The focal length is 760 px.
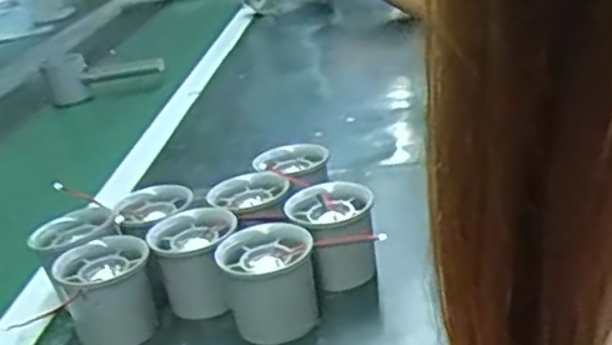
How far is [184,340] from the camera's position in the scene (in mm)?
458

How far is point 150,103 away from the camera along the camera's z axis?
1.075 meters

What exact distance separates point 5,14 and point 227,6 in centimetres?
47.6

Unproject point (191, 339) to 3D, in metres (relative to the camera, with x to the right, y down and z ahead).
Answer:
(-0.068, 0.100, 0.456)

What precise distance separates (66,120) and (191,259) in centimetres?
63.6

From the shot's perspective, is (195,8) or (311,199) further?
(195,8)

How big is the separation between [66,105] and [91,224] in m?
0.564

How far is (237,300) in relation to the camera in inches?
17.05

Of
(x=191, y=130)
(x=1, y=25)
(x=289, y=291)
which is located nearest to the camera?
(x=289, y=291)

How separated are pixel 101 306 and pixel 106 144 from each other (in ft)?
2.126

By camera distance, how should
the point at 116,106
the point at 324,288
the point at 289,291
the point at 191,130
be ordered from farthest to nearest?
the point at 116,106
the point at 191,130
the point at 324,288
the point at 289,291

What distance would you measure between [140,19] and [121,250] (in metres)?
1.318

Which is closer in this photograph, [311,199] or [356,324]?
[356,324]

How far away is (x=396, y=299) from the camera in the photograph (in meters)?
0.468

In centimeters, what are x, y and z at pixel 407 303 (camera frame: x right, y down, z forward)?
(6.2, 8.0, 46.0)

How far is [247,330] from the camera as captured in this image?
0.445 metres

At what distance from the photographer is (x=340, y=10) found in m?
1.376

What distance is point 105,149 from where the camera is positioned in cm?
106.7

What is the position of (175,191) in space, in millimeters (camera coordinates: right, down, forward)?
(-94, 14, 551)

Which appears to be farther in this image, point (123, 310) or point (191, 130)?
point (191, 130)

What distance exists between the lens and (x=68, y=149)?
3.359 feet

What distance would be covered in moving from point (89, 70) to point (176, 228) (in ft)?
1.952

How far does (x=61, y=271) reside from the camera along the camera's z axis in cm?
45.6
